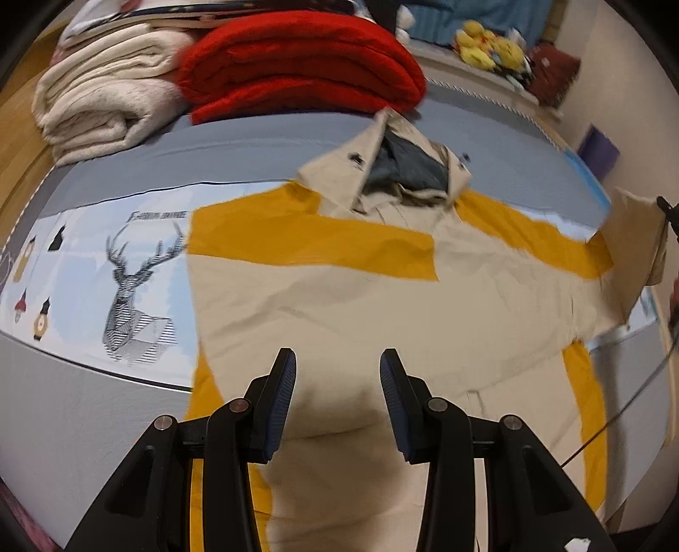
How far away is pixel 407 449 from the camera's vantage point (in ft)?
0.22

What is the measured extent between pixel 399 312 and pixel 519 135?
90.6 centimetres

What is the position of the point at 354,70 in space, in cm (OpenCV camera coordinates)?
(3.5, -45.5, 40.4)

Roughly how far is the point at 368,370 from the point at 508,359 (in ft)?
0.59

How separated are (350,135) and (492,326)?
0.44m

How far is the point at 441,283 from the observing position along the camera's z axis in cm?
30.6

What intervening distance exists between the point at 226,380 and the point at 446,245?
314 millimetres

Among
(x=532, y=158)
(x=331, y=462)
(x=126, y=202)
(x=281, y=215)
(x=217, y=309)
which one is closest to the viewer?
(x=331, y=462)

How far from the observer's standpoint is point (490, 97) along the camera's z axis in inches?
30.98

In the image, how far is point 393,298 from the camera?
0.945 ft

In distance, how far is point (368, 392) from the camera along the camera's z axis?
0.24 metres

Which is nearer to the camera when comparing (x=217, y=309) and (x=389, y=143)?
(x=217, y=309)

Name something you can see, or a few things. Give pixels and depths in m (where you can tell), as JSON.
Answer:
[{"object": "bed", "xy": [127, 170], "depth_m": 0.386}, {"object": "folded red blanket", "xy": [297, 64]}]

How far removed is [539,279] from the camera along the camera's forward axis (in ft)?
1.07

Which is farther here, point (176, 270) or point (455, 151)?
point (455, 151)

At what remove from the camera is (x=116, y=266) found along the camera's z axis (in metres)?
0.28

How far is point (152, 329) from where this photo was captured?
0.25m

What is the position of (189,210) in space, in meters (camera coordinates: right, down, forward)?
(-0.226, -0.118, 0.339)
